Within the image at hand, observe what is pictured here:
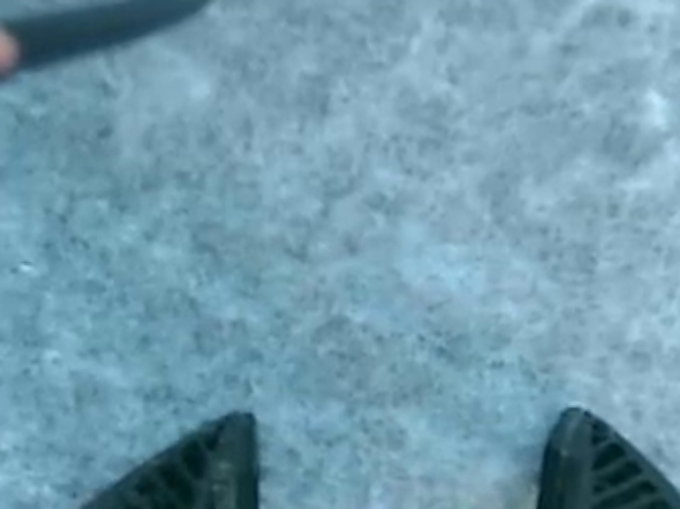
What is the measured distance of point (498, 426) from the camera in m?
0.126

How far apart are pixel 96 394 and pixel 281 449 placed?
0.085ft

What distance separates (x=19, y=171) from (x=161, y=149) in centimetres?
1.9

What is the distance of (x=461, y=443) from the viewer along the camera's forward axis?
12.6 centimetres

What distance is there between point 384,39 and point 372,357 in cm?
4.2

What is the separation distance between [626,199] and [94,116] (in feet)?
0.233

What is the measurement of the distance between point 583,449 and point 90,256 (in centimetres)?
6.7

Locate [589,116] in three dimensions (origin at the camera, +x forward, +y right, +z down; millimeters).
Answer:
(121, 33, -18)

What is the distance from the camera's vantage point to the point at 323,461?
126mm

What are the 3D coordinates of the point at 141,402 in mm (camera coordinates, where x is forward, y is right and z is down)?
(122, -26, 20)

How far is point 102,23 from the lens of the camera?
4.67 inches

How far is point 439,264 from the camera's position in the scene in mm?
123

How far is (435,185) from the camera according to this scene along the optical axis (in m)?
0.122

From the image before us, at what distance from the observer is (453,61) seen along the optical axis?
0.393ft

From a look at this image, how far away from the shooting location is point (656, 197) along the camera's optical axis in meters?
0.122

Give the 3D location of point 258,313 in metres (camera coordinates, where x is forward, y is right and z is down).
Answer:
(0.124, -0.011, 0.008)

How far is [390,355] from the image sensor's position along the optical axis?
0.409ft

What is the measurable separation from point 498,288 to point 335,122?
0.031 metres
